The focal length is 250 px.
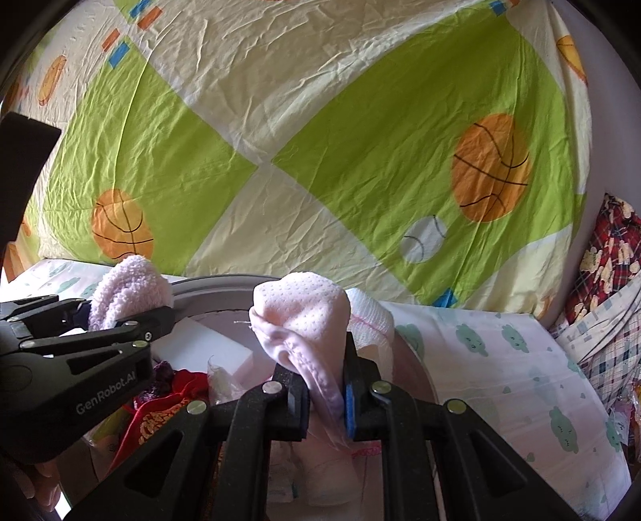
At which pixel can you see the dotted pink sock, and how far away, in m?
(305, 316), 0.097 m

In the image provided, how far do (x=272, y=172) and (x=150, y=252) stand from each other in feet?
0.79

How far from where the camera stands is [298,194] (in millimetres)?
292

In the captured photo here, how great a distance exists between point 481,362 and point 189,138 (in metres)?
0.45

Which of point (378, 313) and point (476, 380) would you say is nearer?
point (378, 313)

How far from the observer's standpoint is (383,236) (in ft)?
1.03

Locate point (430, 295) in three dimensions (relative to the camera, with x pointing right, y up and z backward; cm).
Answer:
(16.1, -2.9, -34.6)

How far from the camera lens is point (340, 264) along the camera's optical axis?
1.105ft

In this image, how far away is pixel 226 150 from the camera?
24.5cm

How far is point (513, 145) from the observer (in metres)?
0.23

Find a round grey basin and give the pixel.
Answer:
(224, 287)

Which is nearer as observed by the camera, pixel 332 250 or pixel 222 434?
pixel 222 434

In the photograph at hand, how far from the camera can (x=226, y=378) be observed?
135mm

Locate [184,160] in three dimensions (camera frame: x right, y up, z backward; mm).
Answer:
(-171, 142, -245)

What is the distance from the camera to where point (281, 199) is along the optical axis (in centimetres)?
29.4

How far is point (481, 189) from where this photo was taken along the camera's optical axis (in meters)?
0.27

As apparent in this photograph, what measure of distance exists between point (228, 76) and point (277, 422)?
1.038 ft

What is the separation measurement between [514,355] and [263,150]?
1.363 feet

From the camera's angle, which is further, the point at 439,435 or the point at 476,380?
the point at 476,380
